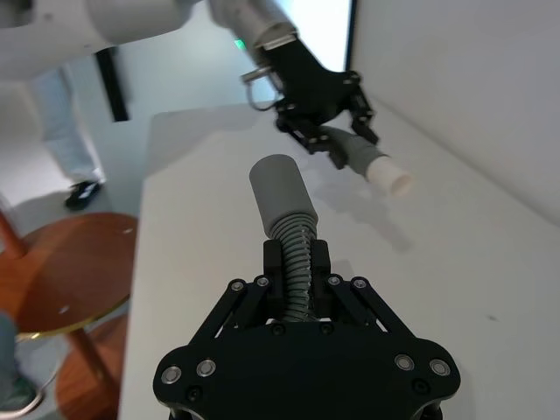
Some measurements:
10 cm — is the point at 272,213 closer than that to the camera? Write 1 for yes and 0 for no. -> 0
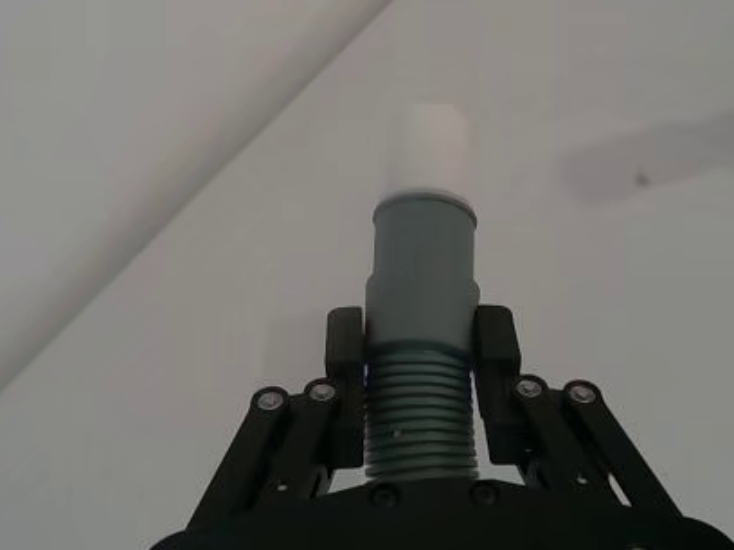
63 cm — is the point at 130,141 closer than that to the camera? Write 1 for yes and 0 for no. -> 1
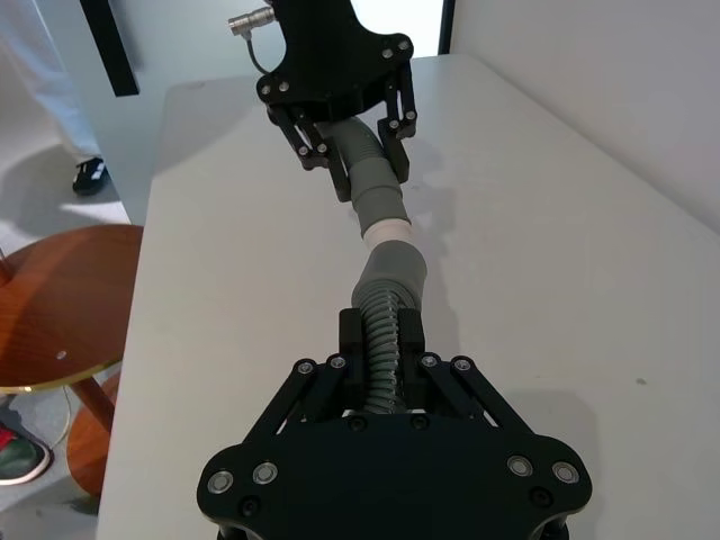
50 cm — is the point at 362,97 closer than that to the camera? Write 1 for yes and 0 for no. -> 1
